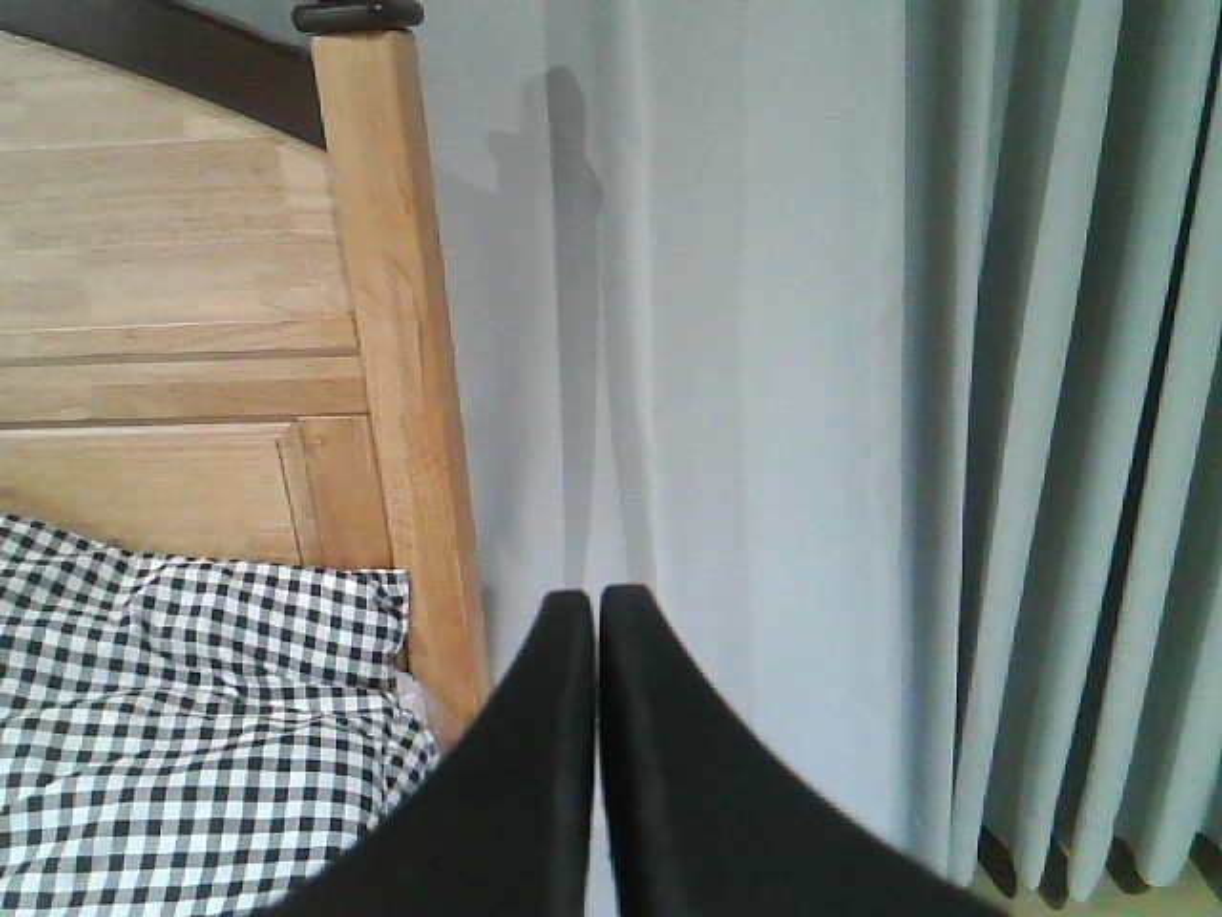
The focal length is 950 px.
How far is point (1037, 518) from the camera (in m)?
1.018
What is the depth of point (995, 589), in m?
0.988
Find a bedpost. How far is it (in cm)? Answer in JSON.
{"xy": [367, 71], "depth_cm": 66.9}
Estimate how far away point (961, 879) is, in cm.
113.3
